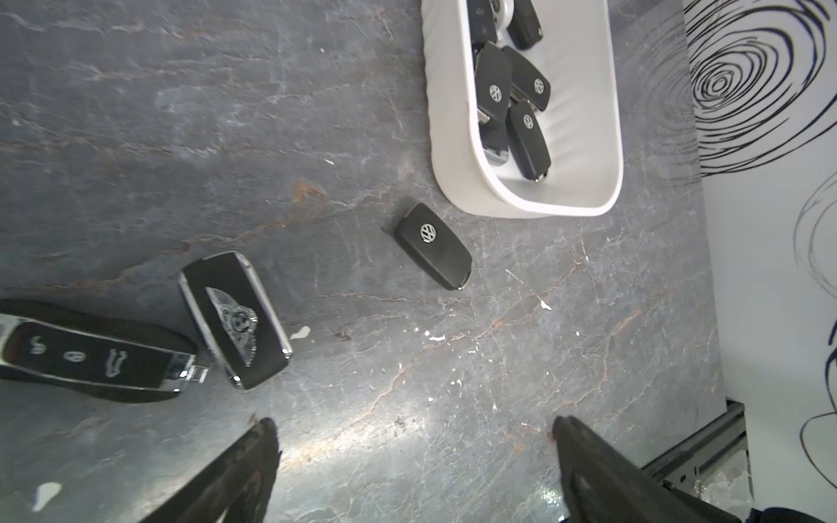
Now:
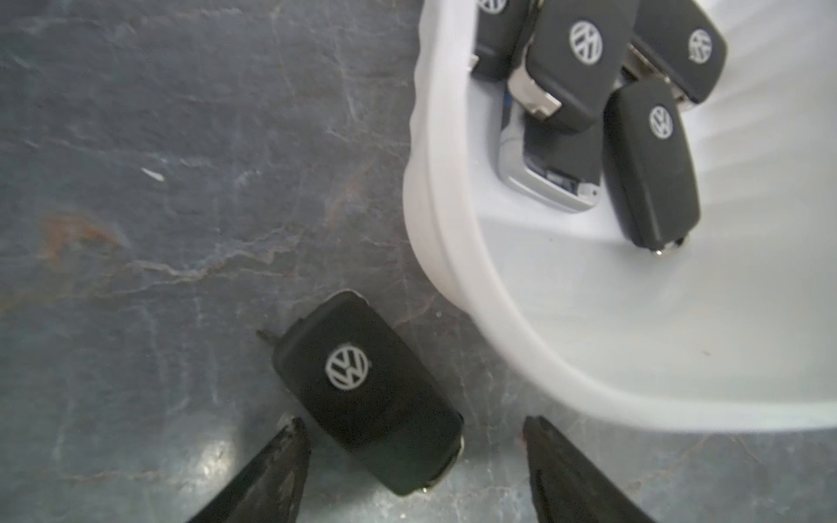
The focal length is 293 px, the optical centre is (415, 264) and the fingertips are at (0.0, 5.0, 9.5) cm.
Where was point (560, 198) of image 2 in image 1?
[493, 158]
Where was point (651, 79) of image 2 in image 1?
[522, 102]
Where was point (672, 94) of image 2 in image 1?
[531, 108]
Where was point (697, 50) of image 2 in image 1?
[538, 88]
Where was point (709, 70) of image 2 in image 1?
[544, 96]
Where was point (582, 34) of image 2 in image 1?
[494, 90]
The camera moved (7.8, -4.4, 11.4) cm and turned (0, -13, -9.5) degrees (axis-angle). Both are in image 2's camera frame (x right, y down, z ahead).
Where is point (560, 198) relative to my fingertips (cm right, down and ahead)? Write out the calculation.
Same point in image 1: (493, 158)
Lens distortion: small
Without the rotation = (493, 158) rotated by (0, 13, 9.5) degrees = (589, 169)
Parallax in x = 589 - 560 = 29 px
Pixels from centre = 589 - 415 = 174 px
Depth = (focal length · move right - pixels from centre · move ahead) / parallax = (293 · 7.8 - 174 · 11.4) / 29 = (2285.4 - 1983.6) / 29 = 301.8 / 29 = 10.4 cm
Right of the camera ≈ 5.2 cm
Down from the camera ≈ -2.1 cm
Offset = (right, down, depth) - fingertips = (5.2, -2.1, 10.4) - (0.0, 5.0, 9.5) = (5.2, -7.1, 0.9) cm
Would closing now pinch that exact spot? no
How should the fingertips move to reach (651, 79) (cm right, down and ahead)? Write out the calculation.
Same point in image 1: (522, 102)
Lens distortion: small, but non-square pixels can throw off triangulation
Depth ≈ 11.8 cm
Right of the camera ≈ 9.6 cm
Down from the camera ≈ -7.0 cm
Offset = (right, down, depth) - fingertips = (9.6, -7.0, 11.8) - (0.0, 5.0, 9.5) = (9.6, -12.0, 2.3) cm
Would closing now pinch that exact spot? no
